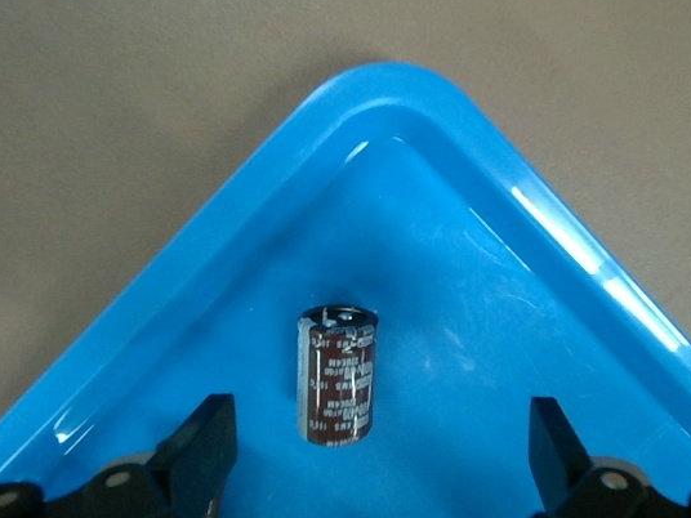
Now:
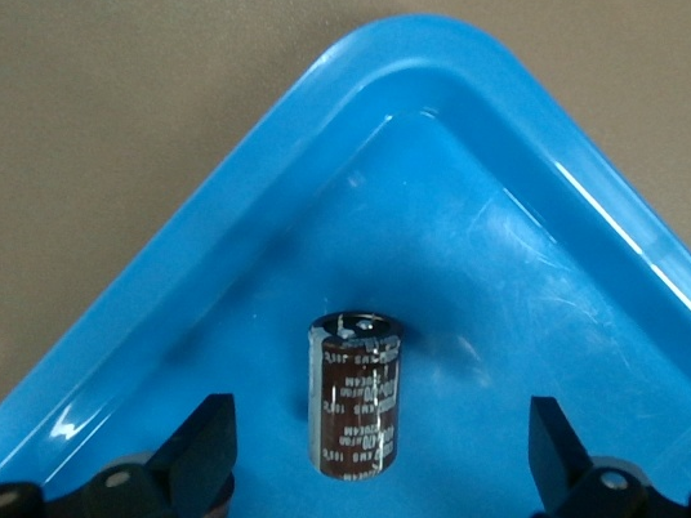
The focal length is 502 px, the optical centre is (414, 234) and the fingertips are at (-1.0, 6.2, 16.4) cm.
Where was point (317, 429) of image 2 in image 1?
[305, 403]
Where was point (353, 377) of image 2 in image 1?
[335, 358]
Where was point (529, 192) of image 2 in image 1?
[485, 209]
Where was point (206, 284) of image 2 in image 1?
[211, 281]
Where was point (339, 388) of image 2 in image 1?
[323, 368]
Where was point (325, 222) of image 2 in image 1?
[312, 228]
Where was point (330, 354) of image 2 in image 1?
[316, 340]
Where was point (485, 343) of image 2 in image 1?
[448, 332]
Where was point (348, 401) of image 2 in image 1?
[331, 379]
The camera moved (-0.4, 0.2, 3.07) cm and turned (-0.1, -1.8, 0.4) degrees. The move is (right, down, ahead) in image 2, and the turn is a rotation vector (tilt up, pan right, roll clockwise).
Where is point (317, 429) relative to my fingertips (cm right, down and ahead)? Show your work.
Match in image 1: (305, 403)
Lens distortion: small
Corrected for the turn = (305, 403) rotated by (0.1, 1.8, -0.4) degrees = (323, 402)
Disparity in y = 402 − 429 = -27 px
Pixels from centre = 402 − 234 = 168 px
Depth = (focal length × move down − pixels from centre × move ahead) / disparity = (502 × 0.2 − 168 × 3.07) / (-27) = (100.4 − 515.76) / (-27) = -415.36 / (-27) = 15.4 cm
Right of the camera = (x − centre x) × depth / focal length = (317 − 414) × 15.4 / 502 = -3.0 cm
Down from the camera = (y − centre y) × depth / focal length = (429 − 234) × 15.4 / 502 = 6.0 cm
Offset = (right, down, depth) − fingertips = (-3.0, 6.0, 15.4) − (-1.0, 6.2, 16.4) = (-2.0, -0.2, -1.0) cm
Between the fingers? yes
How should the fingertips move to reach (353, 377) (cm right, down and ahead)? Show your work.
Match in image 1: (335, 358)
Lens distortion: small
Corrected for the turn = (335, 358) rotated by (0.1, 1.8, -0.4) degrees = (352, 357)
Disparity in y = 357 − 377 = -20 px
Pixels from centre = 357 − 234 = 123 px
Depth = (focal length × move down − pixels from centre × move ahead) / disparity = (502 × 0.2 − 123 × 3.07) / (-20) = (100.4 − 377.61) / (-20) = -277.21 / (-20) = 13.9 cm
Right of the camera = (x − centre x) × depth / focal length = (353 − 414) × 13.9 / 502 = -1.7 cm
Down from the camera = (y − centre y) × depth / focal length = (377 − 234) × 13.9 / 502 = 4.0 cm
Offset = (right, down, depth) − fingertips = (-1.7, 4.0, 13.9) − (-1.0, 6.2, 16.4) = (-0.7, -2.2, -2.5) cm
Between the fingers? no
